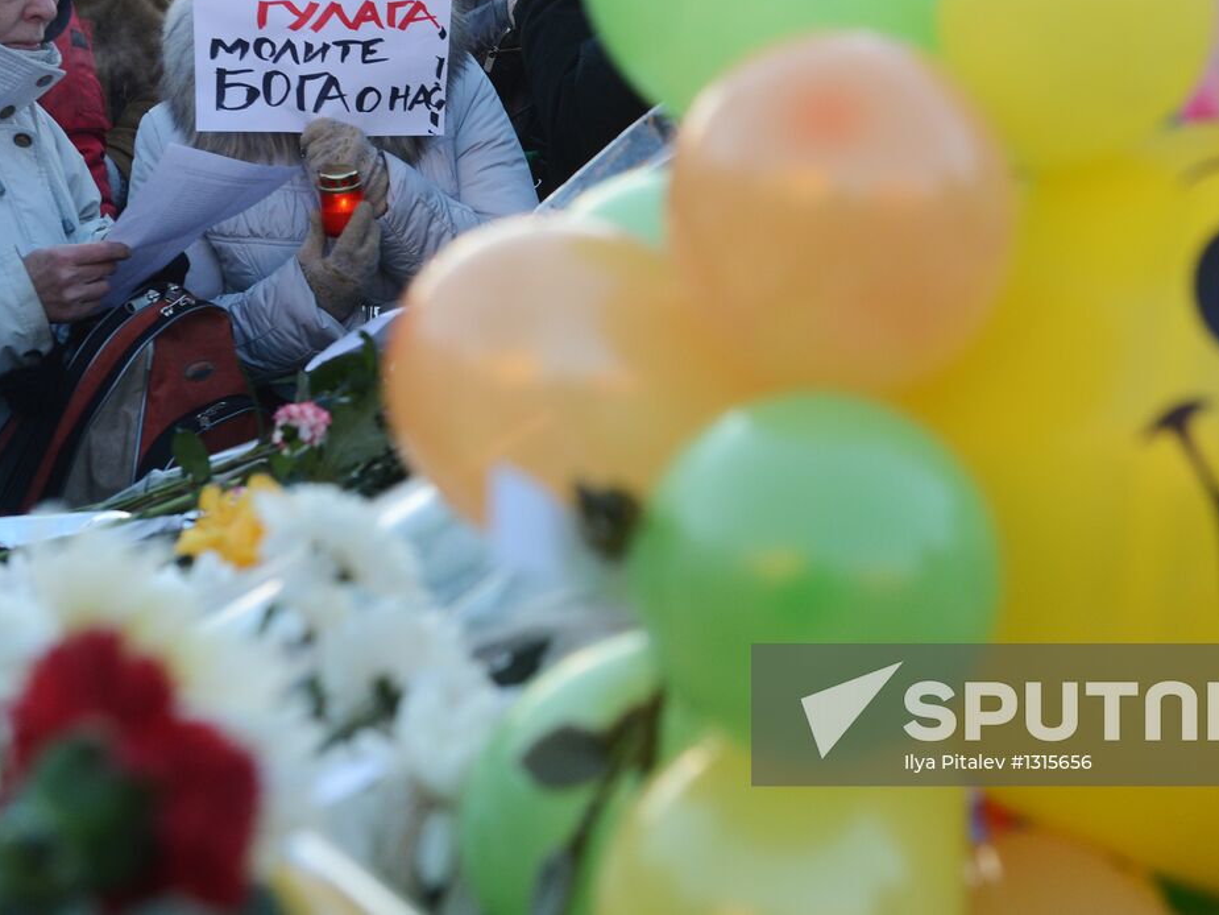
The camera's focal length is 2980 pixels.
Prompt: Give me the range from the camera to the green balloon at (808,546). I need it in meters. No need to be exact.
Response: Approximately 1.73 m

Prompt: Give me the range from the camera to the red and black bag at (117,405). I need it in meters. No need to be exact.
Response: Approximately 3.17 m

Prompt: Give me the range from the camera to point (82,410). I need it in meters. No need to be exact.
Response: Approximately 3.17 m

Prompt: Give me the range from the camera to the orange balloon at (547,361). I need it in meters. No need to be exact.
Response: Approximately 1.82 m

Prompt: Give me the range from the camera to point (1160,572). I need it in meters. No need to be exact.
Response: Approximately 1.85 m

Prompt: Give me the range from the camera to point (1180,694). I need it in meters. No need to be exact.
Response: Approximately 1.88 m

